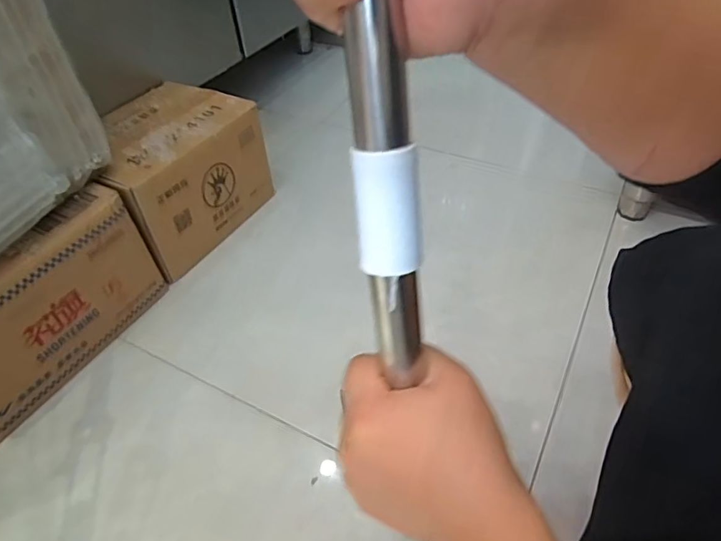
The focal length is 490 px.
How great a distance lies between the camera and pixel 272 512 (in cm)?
66.9

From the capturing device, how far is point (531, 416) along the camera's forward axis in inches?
29.50

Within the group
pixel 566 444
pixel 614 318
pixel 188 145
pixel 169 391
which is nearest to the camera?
pixel 614 318

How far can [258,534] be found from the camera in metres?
0.66

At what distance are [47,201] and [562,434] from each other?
828 mm

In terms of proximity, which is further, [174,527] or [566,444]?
[566,444]

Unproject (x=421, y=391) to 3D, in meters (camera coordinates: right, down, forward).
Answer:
(0.028, 0.056, 0.226)

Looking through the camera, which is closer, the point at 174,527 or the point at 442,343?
the point at 174,527

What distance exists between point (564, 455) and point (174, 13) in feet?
3.70

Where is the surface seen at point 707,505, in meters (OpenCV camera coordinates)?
(0.249, 0.168, 0.349)

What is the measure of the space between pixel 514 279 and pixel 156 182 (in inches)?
26.14

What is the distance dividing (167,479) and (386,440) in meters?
0.60

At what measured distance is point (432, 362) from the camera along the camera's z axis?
241 millimetres

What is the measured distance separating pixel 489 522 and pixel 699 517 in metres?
0.24

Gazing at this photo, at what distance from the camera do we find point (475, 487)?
0.21 metres

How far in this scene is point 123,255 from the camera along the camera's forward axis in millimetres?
824

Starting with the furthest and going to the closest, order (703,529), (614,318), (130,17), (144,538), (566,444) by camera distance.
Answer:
1. (130,17)
2. (566,444)
3. (144,538)
4. (614,318)
5. (703,529)

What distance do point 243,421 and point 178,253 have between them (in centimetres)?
36.9

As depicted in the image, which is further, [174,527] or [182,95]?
[182,95]

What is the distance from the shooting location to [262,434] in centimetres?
73.7

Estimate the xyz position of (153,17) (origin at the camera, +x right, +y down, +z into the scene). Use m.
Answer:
(-0.432, -0.529, 1.044)

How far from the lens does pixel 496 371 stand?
0.80 m

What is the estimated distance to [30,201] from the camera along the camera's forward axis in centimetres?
68.2
